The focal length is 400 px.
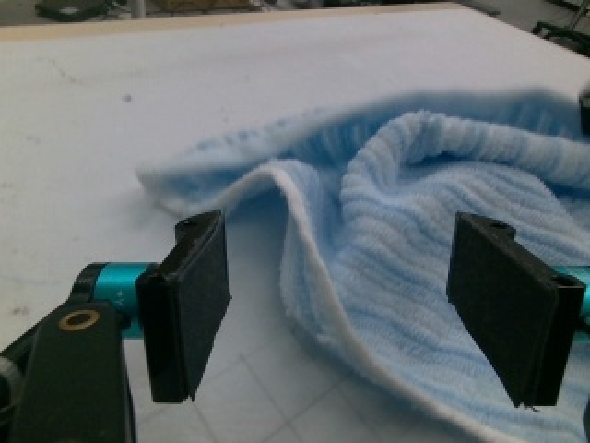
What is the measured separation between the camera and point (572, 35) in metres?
2.827

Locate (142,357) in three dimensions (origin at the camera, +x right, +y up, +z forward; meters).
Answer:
(-0.041, -0.037, 0.108)

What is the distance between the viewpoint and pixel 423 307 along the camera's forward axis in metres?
0.122

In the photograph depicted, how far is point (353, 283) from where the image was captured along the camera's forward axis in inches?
4.53

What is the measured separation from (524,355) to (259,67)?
0.891ft

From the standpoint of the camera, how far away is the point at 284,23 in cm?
38.3

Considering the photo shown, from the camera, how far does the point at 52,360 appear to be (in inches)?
2.16

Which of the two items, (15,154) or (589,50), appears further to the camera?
(589,50)

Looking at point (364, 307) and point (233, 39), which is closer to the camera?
point (364, 307)

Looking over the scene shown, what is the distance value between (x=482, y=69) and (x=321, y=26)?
0.545 feet

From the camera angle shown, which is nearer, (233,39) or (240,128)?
(240,128)

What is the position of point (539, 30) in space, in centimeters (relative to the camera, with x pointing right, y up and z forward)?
(185.2, 144.7, 297.5)

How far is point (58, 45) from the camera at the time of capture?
265 mm

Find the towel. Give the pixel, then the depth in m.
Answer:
[424, 213], 0.131 m

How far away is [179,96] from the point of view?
242 millimetres

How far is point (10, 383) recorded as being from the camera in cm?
5.9

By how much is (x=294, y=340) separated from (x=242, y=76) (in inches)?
7.95

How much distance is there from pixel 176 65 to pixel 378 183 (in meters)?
0.195
